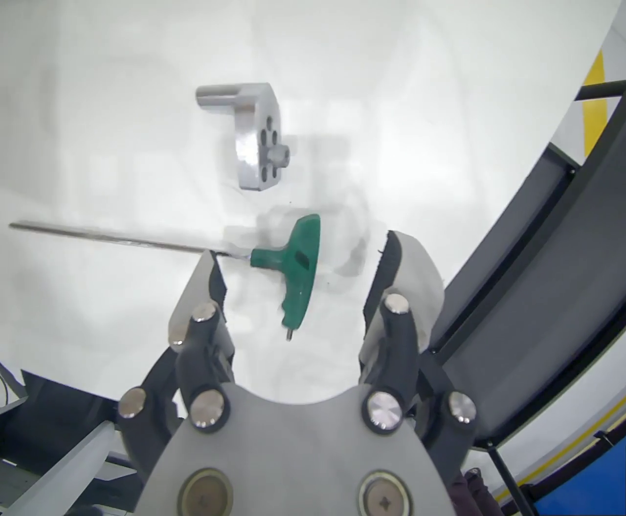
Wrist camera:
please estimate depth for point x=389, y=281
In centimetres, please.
About 8.9 centimetres
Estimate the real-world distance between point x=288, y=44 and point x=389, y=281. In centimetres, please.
About 10.9 centimetres
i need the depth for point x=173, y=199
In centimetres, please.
About 12.6 centimetres
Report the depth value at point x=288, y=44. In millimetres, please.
About 97 millimetres
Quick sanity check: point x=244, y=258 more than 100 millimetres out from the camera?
Yes
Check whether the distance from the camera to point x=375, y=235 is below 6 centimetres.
No
